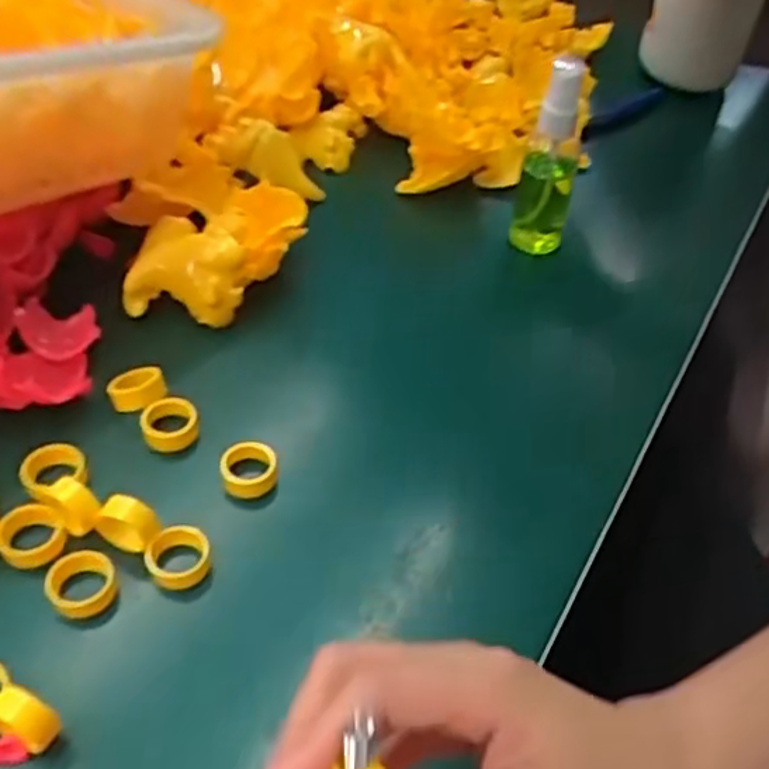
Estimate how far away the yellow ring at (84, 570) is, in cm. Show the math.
Opposite edges: (44, 585), (118, 585)
Physical span ≈ 3.1 cm
Span in the image = 118 − 44 = 74 px
Focal length ≈ 850 px
Depth = focal length × physical span / span in the image = 850 × 3.1 / 74 = 35.6 cm
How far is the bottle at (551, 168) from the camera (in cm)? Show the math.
Opposite edges: (574, 56), (530, 255)
Physical span ≈ 12.4 cm
Span in the image = √((574 − 530)² + (255 − 56)²) = 204 px
Depth = focal length × physical span / span in the image = 850 × 12.4 / 204 = 51.7 cm
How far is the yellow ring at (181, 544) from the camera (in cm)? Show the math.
Opposite edges: (143, 557), (211, 557)
Physical span ≈ 3.0 cm
Span in the image = 211 − 143 = 68 px
Depth = focal length × physical span / span in the image = 850 × 3.0 / 68 = 37.5 cm
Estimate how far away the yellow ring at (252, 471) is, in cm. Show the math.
Opposite edges: (248, 441), (248, 501)
Physical span ≈ 2.9 cm
Span in the image = 501 − 441 = 60 px
Depth = focal length × physical span / span in the image = 850 × 2.9 / 60 = 41.1 cm
